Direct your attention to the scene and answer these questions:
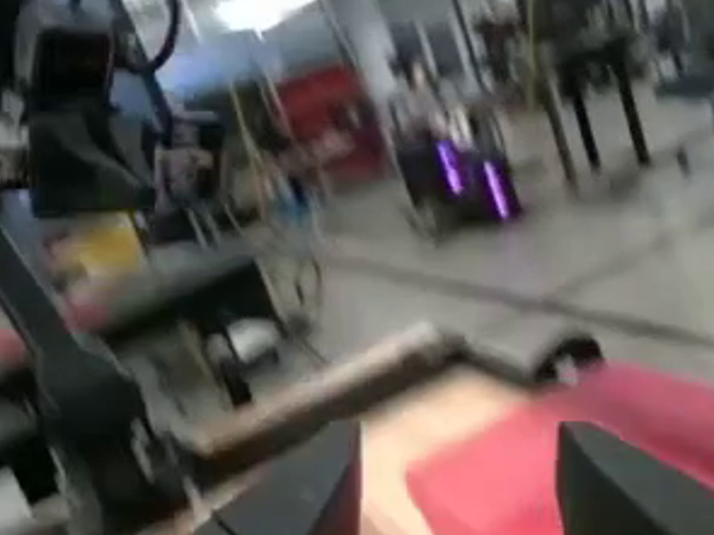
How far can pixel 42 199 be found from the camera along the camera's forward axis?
44.8cm

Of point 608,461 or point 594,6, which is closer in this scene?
point 608,461

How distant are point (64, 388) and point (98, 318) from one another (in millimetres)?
410

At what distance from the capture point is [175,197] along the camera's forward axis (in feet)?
1.722

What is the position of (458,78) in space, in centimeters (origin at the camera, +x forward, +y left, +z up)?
(542.4, -70.2, 128.3)

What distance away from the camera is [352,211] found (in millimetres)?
5920

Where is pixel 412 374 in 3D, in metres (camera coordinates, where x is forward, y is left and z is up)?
(0.832, -0.060, -0.114)

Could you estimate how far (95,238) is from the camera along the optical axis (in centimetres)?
139.3

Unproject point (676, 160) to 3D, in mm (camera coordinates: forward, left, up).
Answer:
(5034, -2072, 686)

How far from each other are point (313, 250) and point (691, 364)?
3.812 m

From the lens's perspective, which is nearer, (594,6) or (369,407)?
(369,407)

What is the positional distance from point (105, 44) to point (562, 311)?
3.090 meters

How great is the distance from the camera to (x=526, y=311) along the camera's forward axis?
11.557 ft

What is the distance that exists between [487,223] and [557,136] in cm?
79.0

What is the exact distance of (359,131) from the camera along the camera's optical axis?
18.338ft

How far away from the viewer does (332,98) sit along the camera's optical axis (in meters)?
5.552

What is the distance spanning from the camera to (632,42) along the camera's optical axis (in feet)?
16.754

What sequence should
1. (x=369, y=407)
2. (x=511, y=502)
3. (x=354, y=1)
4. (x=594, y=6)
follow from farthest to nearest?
(x=354, y=1)
(x=594, y=6)
(x=369, y=407)
(x=511, y=502)

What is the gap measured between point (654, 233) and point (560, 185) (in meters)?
1.655

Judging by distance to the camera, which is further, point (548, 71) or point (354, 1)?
point (354, 1)

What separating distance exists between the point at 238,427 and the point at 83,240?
0.674 metres

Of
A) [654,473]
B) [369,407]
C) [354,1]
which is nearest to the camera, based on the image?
[654,473]

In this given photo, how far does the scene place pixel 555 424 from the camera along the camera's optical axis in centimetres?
54.9
